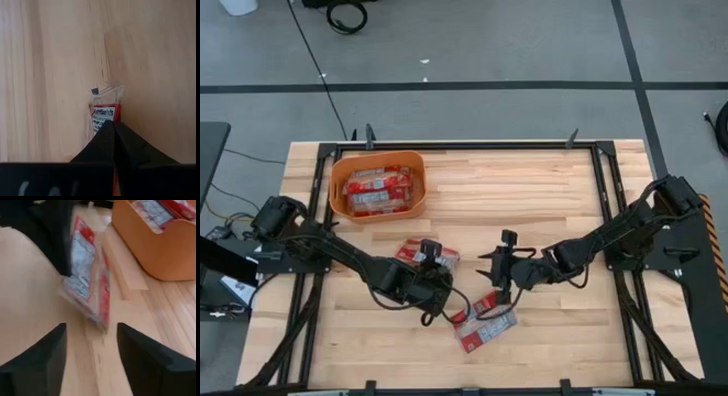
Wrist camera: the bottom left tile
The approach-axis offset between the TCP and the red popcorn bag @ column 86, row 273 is 11 cm.
